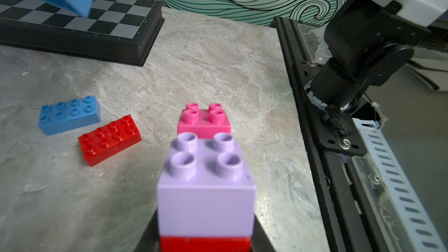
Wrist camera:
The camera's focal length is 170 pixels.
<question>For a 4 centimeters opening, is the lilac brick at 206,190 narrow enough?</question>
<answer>yes</answer>
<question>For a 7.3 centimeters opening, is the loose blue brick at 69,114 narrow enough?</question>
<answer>yes</answer>
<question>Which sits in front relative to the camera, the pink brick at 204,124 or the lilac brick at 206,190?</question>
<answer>the lilac brick</answer>
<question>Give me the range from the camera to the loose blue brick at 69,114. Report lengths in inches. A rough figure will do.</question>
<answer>approximately 9 inches</answer>
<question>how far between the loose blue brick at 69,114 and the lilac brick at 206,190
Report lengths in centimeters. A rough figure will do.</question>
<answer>approximately 24 centimeters</answer>
